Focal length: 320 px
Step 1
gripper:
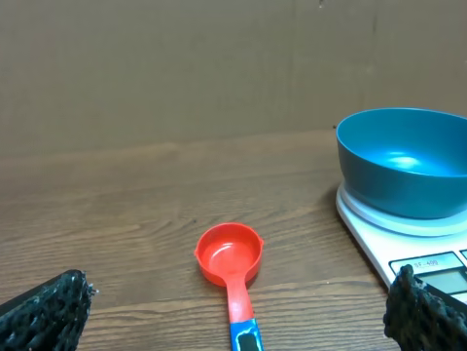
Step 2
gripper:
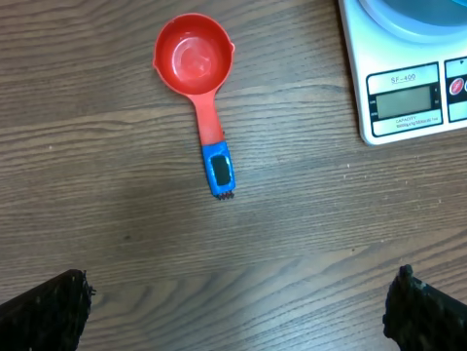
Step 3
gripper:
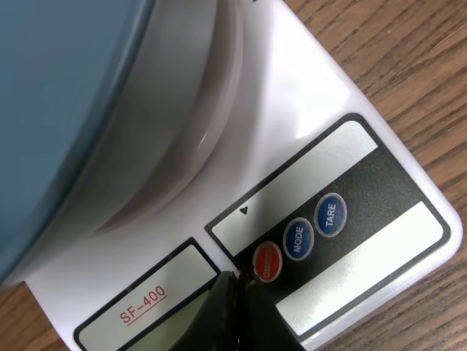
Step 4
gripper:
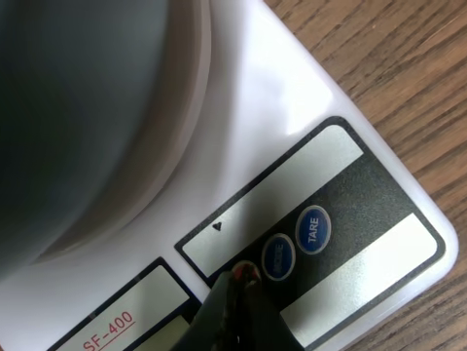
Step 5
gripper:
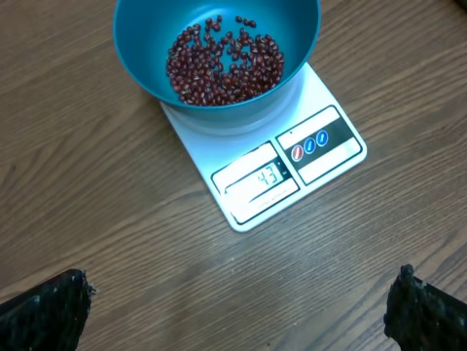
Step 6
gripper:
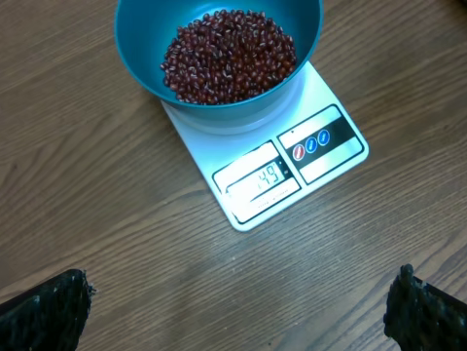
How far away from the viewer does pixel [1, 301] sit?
0.315 meters
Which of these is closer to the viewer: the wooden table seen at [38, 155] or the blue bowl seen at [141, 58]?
The blue bowl
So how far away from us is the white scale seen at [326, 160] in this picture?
0.303 meters
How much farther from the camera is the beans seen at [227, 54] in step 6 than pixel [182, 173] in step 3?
0.183 meters
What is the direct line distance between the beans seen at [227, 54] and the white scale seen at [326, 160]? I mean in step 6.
0.138 meters
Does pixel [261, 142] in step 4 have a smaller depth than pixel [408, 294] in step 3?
Yes
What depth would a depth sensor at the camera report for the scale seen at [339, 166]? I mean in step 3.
0.109 meters
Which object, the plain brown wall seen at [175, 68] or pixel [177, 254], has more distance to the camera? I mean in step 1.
The plain brown wall seen at [175, 68]
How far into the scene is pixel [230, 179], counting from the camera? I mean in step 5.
0.303 meters
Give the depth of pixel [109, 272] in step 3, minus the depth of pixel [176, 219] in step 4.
0.021 meters
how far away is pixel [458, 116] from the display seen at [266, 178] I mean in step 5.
0.213 meters
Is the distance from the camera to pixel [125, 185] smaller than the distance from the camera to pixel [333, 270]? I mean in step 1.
No
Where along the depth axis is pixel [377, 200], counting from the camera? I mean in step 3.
0.108 meters
